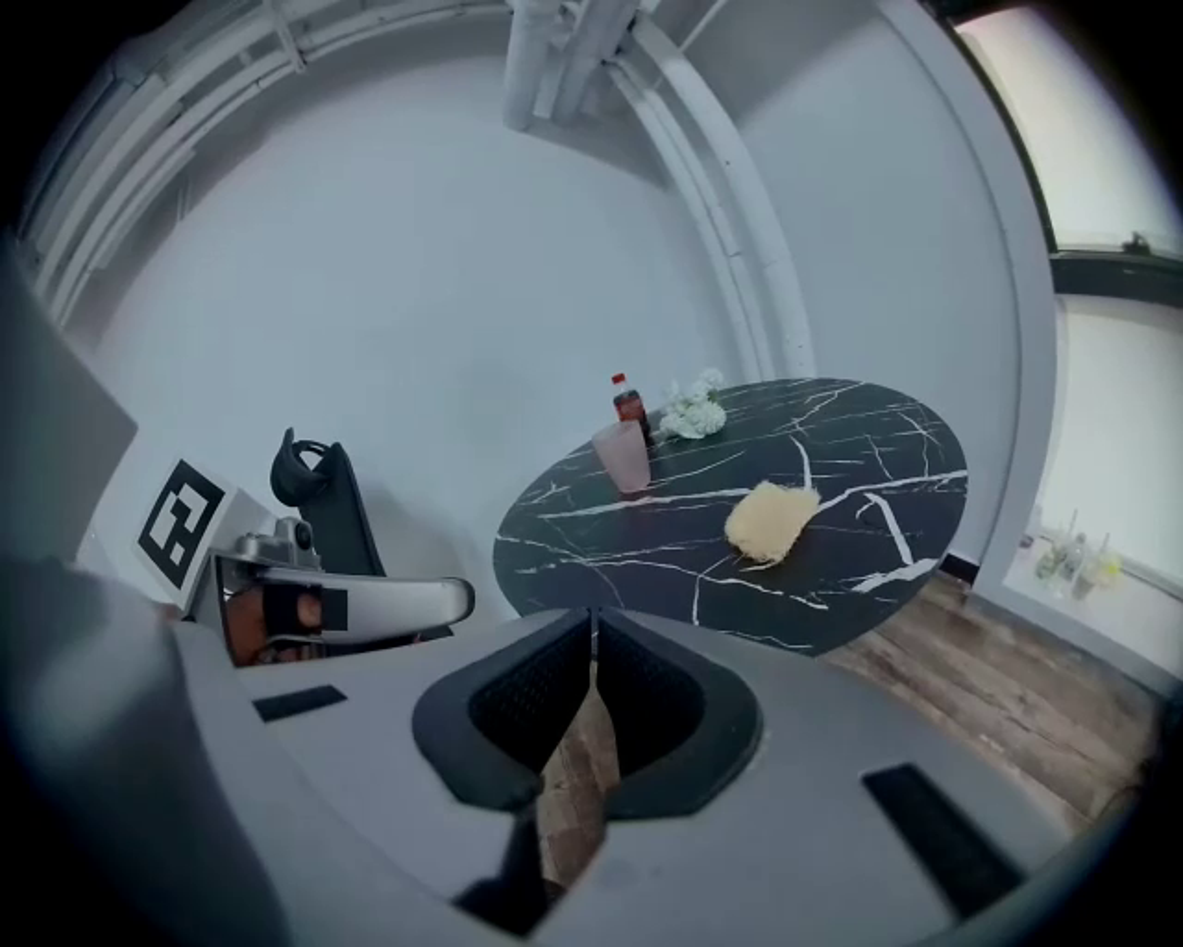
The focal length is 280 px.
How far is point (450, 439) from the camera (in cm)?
88.0
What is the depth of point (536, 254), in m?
0.815
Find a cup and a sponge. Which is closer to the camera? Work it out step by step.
Cup: at (621, 452), depth ~ 40.0 cm
Sponge: at (769, 518), depth ~ 22.5 cm
Depths: 22.5 < 40.0
Closer to the camera: sponge
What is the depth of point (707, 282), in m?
0.932
